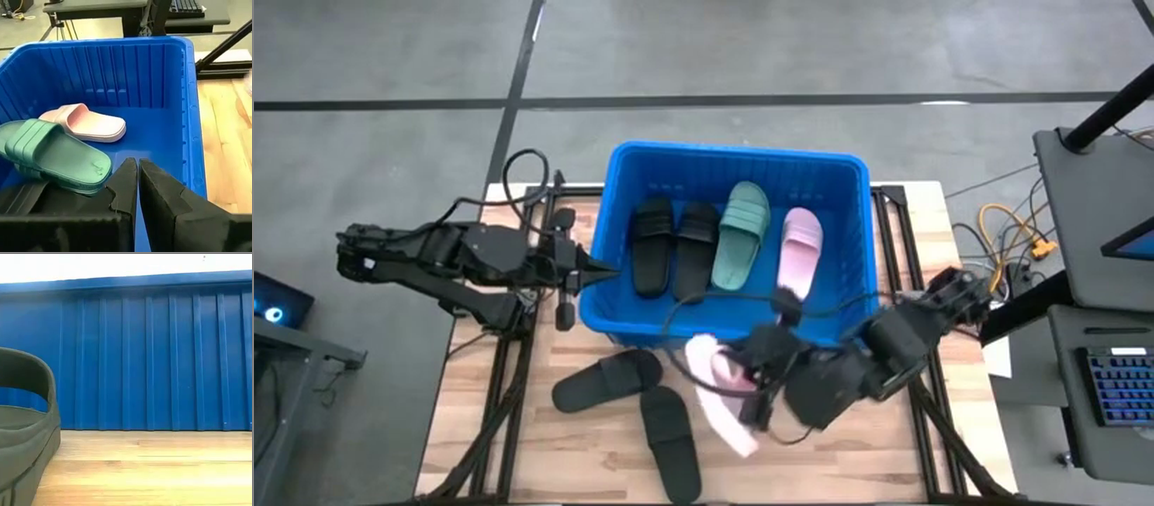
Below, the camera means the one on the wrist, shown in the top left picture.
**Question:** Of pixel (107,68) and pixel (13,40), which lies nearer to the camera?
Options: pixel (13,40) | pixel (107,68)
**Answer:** pixel (107,68)

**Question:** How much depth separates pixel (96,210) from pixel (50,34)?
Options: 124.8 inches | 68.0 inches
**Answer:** 124.8 inches

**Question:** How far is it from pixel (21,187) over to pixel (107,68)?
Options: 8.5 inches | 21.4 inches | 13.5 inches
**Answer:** 13.5 inches

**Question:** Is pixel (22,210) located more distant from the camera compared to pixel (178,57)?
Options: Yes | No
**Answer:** No

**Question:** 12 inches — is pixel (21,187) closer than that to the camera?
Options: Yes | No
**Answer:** No

